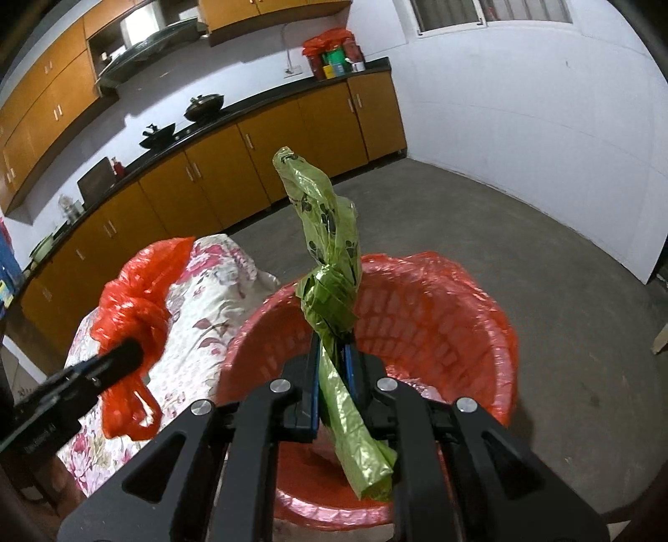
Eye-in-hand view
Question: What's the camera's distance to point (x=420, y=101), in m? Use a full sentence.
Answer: The range from the camera to point (x=420, y=101) is 1.409 metres.

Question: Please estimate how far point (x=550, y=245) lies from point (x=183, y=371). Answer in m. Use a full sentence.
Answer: Measured in 3D, the distance from point (x=550, y=245) to point (x=183, y=371) is 1.288 metres.

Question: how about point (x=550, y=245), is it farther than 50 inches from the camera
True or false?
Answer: false

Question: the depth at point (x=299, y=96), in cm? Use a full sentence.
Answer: In camera coordinates, point (x=299, y=96) has a depth of 137.8 centimetres.

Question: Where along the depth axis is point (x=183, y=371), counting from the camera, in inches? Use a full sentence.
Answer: The range from the camera to point (x=183, y=371) is 10.1 inches.

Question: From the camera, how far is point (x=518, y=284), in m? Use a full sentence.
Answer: Relative to the camera, point (x=518, y=284) sits at a depth of 0.767 metres.

